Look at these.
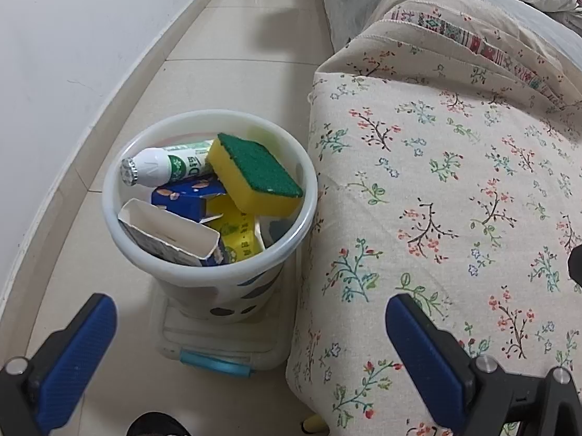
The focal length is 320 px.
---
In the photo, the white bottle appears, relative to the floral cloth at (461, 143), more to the left.
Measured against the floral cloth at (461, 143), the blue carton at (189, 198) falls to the left in the image.
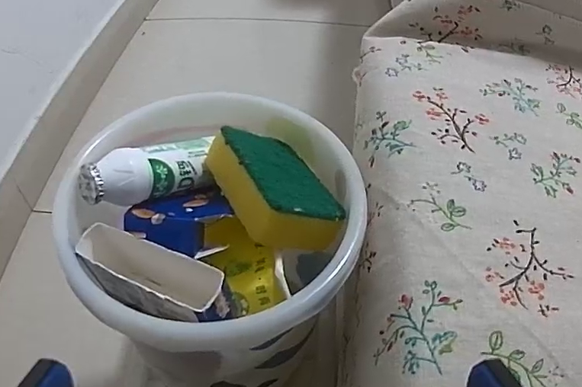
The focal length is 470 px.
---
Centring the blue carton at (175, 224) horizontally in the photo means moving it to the right.
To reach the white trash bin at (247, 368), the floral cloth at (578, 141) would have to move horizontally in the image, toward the left.
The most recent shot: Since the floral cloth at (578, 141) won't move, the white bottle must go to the right in the image to meet it.
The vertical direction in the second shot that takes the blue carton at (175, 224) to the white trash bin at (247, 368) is down.
